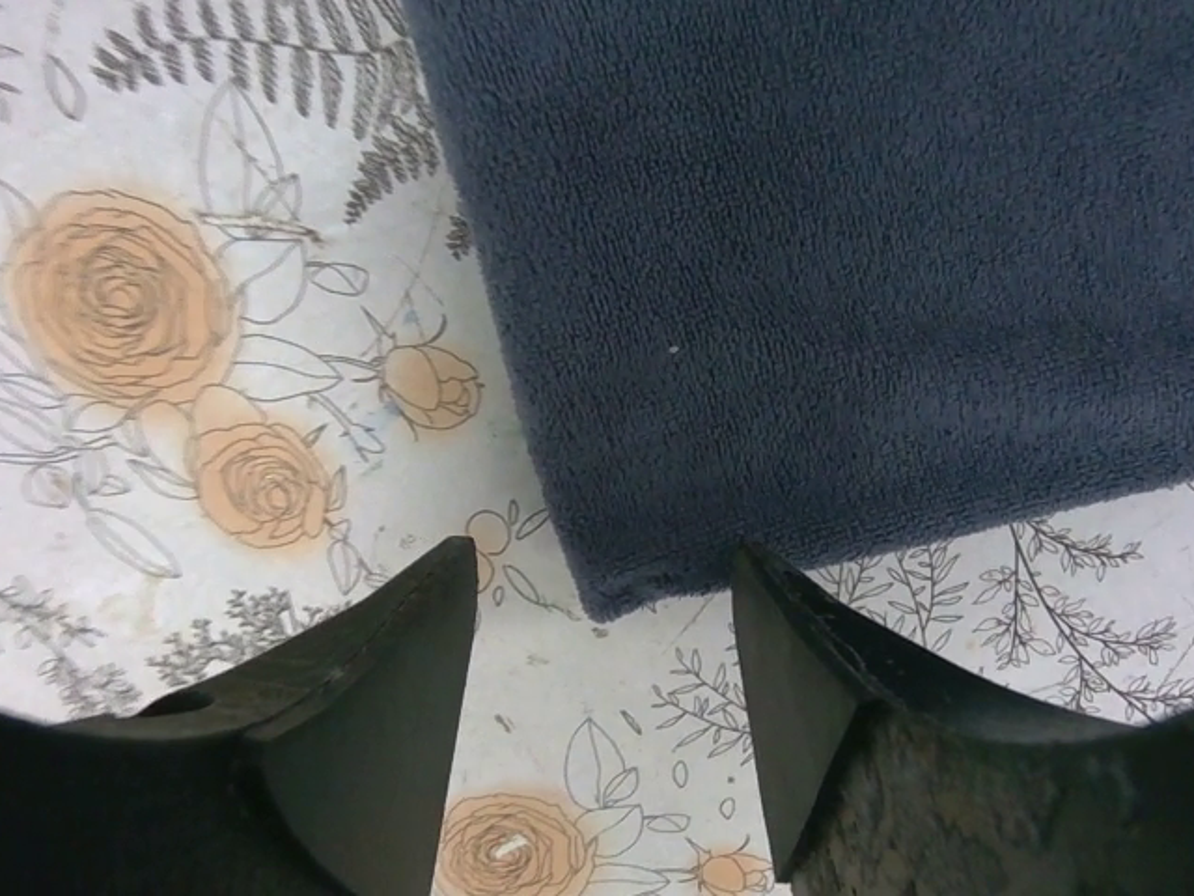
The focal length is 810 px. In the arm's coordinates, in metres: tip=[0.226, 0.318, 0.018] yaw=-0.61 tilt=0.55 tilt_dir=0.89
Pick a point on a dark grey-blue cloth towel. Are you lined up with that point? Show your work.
Dark grey-blue cloth towel: at (937, 256)
Spot straight below the gripper: (600, 540)
Gap right in the picture ~ 0.058 m
Gap up in the picture ~ 0.053 m
Picture right, in the arm's axes = (cos(yaw), sin(yaw)) = (cos(-0.61), sin(-0.61)) = (0.820, -0.573)
Picture up, in the arm's axes = (-sin(yaw), cos(yaw)) = (0.573, 0.820)
Move = gap right * picture right + gap up * picture up = 0.058 * (0.820, -0.573) + 0.053 * (0.573, 0.820) = (0.078, 0.010) m
New position = tip + move = (0.226, 0.318) + (0.078, 0.010) = (0.304, 0.328) m
Distance to move = sqrt(0.078**2 + 0.010**2) = 0.079 m
Lined up (within 0.02 m)? 0.079 >= 0.02, so no
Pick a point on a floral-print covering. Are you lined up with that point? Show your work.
Floral-print covering: at (161, 415)
Spot straight below the gripper: (600, 540)
Gap right in the picture ~ -0.083 m
Gap up in the picture ~ 0.023 m
Picture right, in the arm's axes = (cos(yaw), sin(yaw)) = (cos(-0.61), sin(-0.61)) = (0.820, -0.573)
Picture up, in the arm's axes = (-sin(yaw), cos(yaw)) = (0.573, 0.820)
Move = gap right * picture right + gap up * picture up = -0.083 * (0.820, -0.573) + 0.023 * (0.573, 0.820) = (-0.055, 0.066) m
New position = tip + move = (0.226, 0.318) + (-0.055, 0.066) = (0.171, 0.384) m
Distance to move = sqrt((-0.055)**2 + 0.066**2) = 0.086 m
Lined up (within 0.02 m)? 0.086 >= 0.02, so no
